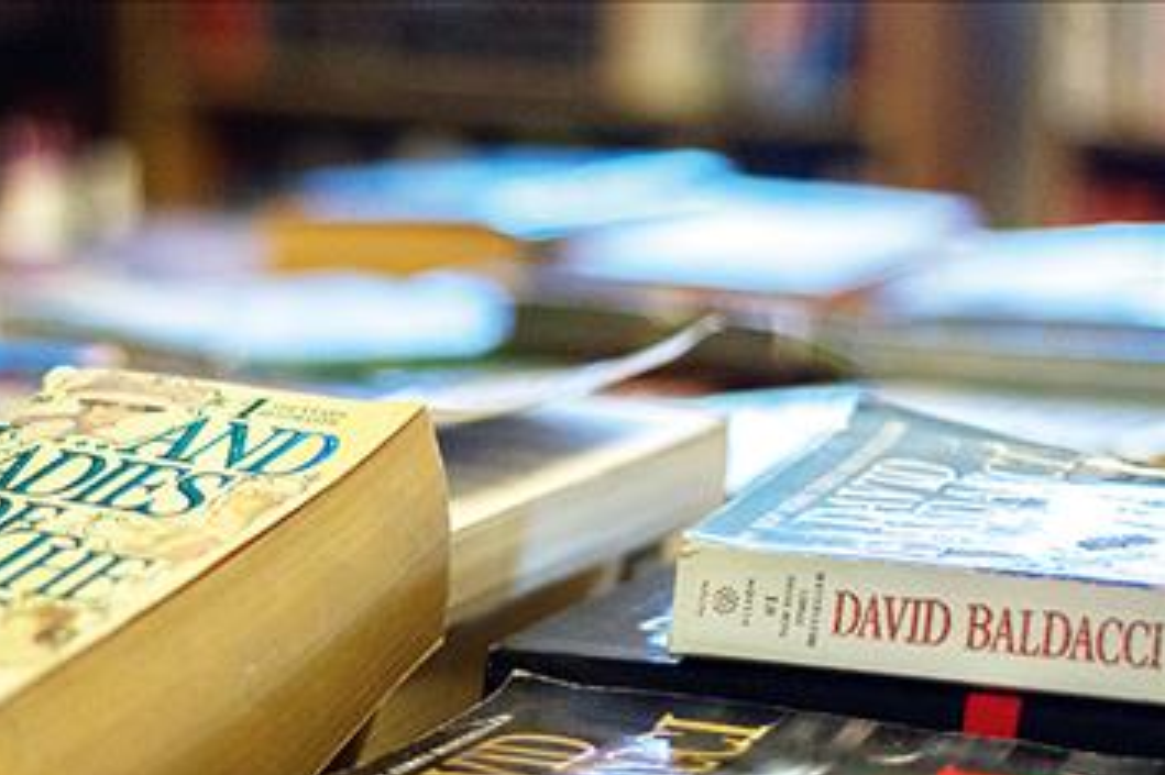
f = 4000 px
For this image, determine the depth of the blue book cover at pixel <773, 239>.
a: 1.4 m
b: 2.3 m
a
